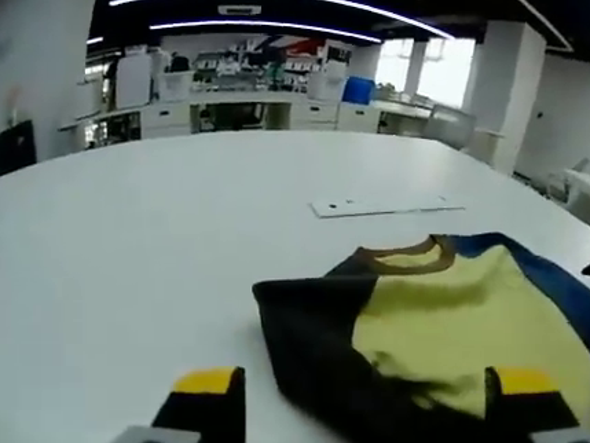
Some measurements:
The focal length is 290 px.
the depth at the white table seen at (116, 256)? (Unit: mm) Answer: ~306 mm
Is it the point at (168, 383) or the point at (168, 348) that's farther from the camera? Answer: the point at (168, 348)
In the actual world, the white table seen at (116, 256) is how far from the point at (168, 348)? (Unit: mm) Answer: ~166 mm
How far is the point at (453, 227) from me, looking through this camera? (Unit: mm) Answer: ~409 mm
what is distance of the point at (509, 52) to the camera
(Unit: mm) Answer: ~2941 mm
